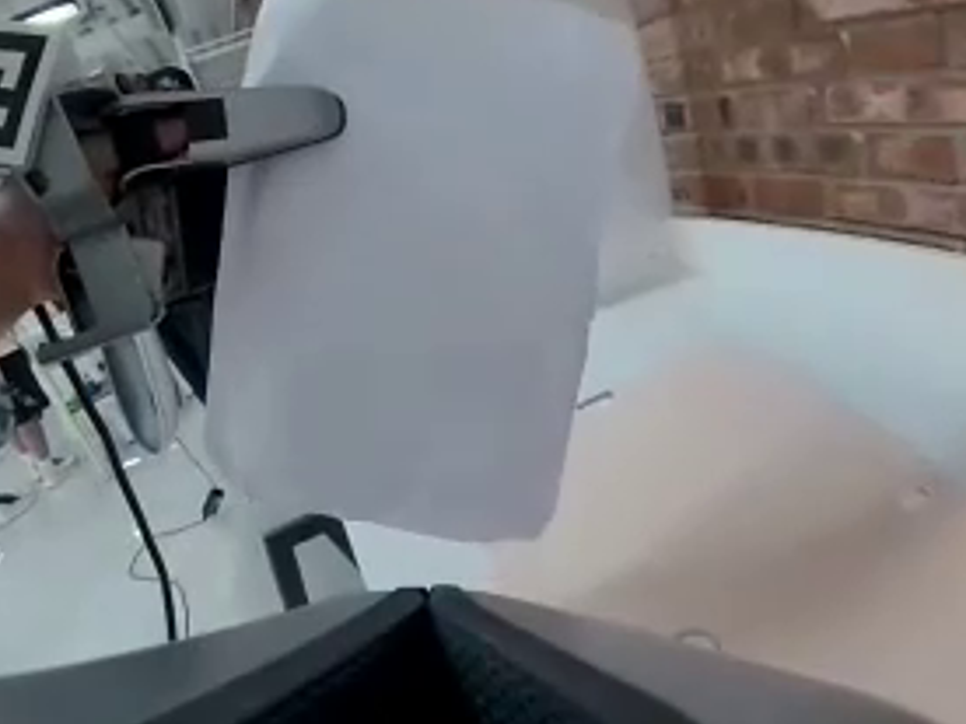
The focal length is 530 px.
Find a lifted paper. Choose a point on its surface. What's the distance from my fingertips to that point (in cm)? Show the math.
Where the fingertips would meet: at (397, 586), depth ≈ 10.7 cm
Lifted paper: at (411, 246), depth ≈ 25.0 cm
Forward = object depth − fingertip depth = 25.0 − 10.7 = 14.3 cm
Right of the fingertips ≈ -0.2 cm
Down from the fingertips ≈ -9.7 cm
Total distance = √(forward² + right² + down²) = √(14.3² + (-0.2)² + (-9.7)²) = 17.3 cm
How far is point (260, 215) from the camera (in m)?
0.253
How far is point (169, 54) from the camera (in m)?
3.716
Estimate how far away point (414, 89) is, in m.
0.237
